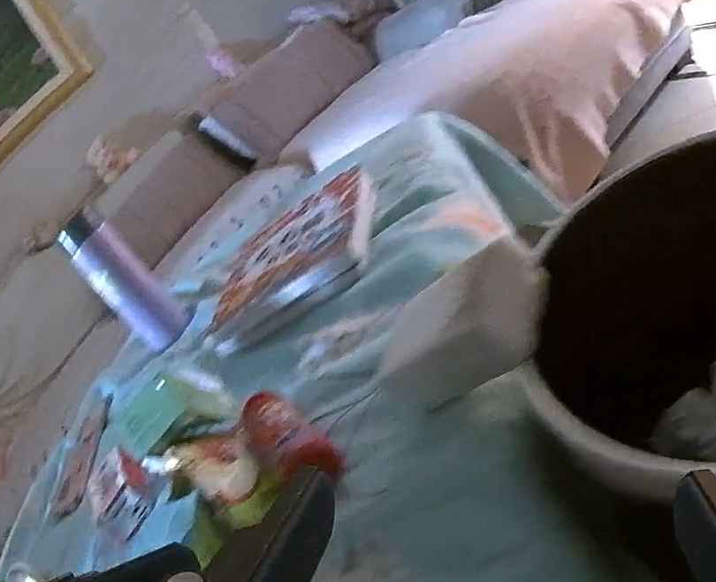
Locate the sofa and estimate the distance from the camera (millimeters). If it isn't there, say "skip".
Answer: [506, 76], 995 millimeters
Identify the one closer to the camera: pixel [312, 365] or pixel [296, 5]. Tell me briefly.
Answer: Pixel [312, 365].
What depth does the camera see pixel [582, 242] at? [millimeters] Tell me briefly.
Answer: Roughly 230 millimeters from the viewpoint.
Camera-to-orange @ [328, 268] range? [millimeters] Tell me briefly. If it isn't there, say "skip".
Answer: skip
